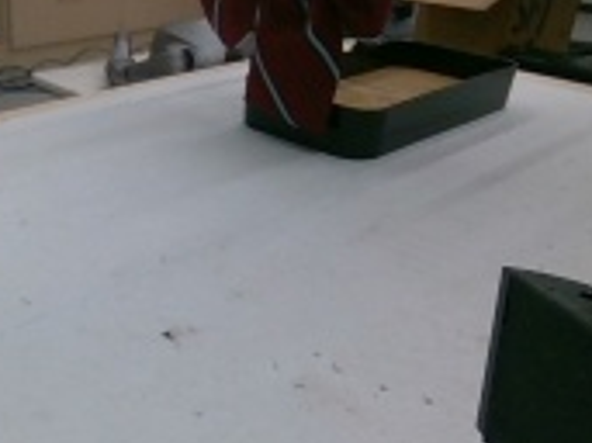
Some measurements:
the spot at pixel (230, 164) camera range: 42.6 cm
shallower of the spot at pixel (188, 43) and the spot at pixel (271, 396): The spot at pixel (271, 396)
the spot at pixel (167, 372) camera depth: 24.4 cm
